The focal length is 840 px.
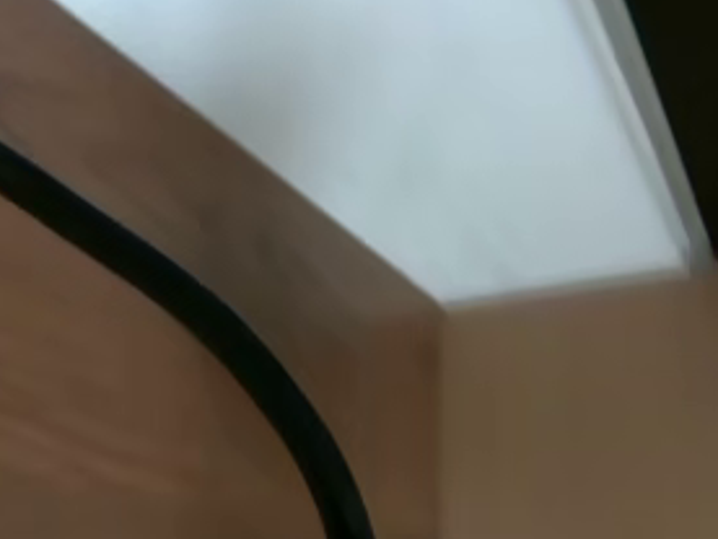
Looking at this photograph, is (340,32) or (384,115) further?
(384,115)

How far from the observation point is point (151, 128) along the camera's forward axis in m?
0.734

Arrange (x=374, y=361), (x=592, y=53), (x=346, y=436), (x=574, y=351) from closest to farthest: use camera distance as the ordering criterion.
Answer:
(x=592, y=53)
(x=346, y=436)
(x=374, y=361)
(x=574, y=351)

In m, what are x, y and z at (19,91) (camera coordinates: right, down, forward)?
(-0.243, -0.127, 0.609)

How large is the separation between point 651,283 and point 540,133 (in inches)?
15.91

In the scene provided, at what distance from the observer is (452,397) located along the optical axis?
1211mm

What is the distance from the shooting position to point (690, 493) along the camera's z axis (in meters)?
1.014

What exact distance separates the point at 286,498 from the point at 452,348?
1.539 ft

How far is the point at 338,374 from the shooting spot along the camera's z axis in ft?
3.159

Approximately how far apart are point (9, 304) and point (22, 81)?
0.164 metres

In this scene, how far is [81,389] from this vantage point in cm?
61.8

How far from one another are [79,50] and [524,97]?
0.381 meters

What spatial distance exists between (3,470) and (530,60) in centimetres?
51.2

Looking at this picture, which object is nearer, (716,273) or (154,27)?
(154,27)

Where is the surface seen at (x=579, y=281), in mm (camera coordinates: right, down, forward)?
(309, 17, 1176)

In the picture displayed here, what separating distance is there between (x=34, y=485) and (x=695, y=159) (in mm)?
866

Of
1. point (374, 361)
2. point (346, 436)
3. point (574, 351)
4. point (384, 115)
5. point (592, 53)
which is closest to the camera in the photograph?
point (592, 53)

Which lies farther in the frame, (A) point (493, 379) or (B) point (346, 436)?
(A) point (493, 379)

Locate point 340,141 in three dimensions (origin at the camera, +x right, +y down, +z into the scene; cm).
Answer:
(-1.7, -12.7, 84.0)

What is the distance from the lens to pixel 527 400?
115.5 cm

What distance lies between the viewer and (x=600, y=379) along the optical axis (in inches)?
43.94

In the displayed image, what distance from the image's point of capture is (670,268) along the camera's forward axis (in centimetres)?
111.6

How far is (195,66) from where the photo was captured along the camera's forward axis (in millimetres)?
729
